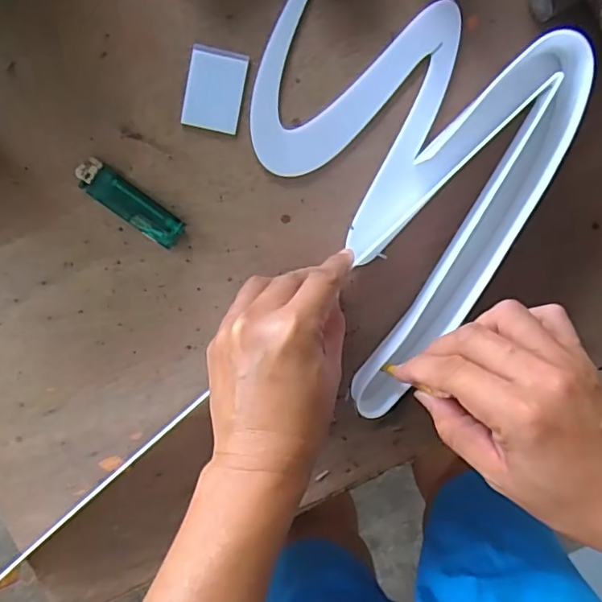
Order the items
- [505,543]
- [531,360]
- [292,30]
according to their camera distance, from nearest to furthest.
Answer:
[531,360] → [292,30] → [505,543]

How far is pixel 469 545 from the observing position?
583 mm

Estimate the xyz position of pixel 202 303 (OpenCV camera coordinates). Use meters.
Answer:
(-0.072, 0.002, 0.413)

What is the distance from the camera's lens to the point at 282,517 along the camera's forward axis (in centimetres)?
30.6

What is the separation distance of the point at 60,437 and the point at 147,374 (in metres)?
0.081

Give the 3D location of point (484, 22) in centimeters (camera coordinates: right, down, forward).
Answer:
(12.9, -19.5, 39.7)

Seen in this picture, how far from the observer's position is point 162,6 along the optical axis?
38.5 cm

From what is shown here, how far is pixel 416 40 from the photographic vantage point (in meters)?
0.393

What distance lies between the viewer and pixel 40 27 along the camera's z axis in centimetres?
38.8

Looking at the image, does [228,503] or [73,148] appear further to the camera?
[73,148]

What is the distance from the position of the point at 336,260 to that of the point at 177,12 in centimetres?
20.2

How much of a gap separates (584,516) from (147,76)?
38.0cm

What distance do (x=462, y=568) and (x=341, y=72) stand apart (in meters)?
0.471

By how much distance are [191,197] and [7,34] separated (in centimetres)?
16.5

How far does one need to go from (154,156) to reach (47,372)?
17.6 cm

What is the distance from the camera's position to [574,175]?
418mm

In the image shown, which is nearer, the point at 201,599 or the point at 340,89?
the point at 201,599

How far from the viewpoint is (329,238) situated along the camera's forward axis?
41.3cm

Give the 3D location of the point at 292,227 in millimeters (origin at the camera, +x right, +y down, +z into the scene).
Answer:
(-6, -54, 411)

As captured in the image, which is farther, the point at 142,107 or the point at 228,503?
the point at 142,107

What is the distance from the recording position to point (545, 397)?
0.282 metres

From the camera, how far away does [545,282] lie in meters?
0.428

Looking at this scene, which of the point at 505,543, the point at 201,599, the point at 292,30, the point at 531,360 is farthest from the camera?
the point at 505,543
